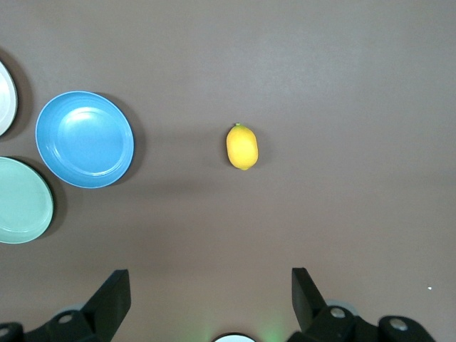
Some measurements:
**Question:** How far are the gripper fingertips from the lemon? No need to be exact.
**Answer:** ~384mm

